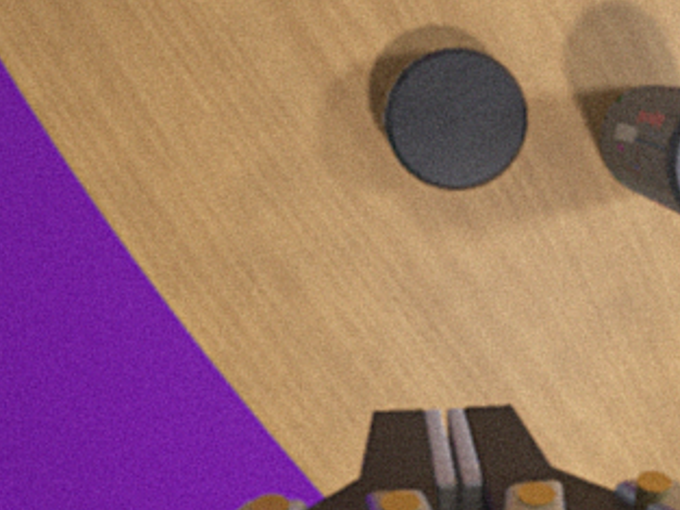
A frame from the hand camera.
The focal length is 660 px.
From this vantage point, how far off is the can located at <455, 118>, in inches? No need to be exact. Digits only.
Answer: 15
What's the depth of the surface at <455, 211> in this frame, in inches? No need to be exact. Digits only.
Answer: 17
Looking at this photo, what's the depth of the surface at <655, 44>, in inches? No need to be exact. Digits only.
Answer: 15
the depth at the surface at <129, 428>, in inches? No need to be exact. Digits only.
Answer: 52
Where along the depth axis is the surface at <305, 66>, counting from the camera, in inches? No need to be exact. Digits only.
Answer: 16
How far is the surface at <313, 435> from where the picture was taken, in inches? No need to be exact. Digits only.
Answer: 18
